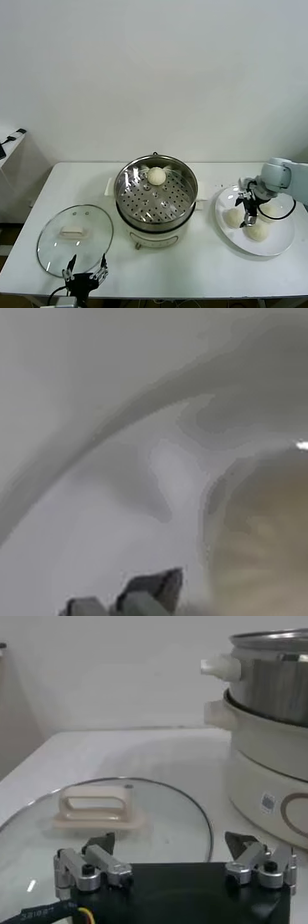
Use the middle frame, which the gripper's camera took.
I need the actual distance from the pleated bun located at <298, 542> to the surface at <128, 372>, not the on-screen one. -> ~11.4 cm
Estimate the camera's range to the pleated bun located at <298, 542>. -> ~26.1 cm
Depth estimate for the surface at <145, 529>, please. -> ~26.6 cm
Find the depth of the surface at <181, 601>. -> ~26.6 cm
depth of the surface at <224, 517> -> ~26.4 cm
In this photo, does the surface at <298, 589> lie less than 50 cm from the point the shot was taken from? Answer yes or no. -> yes
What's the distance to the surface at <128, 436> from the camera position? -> ~26.7 cm
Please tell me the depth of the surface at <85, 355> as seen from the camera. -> ~27.6 cm
